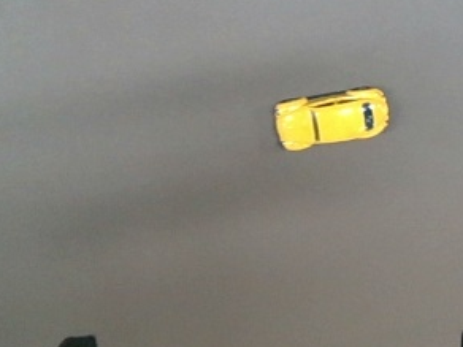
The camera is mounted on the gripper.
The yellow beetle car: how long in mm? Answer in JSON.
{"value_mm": 108}

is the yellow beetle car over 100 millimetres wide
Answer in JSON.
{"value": false}

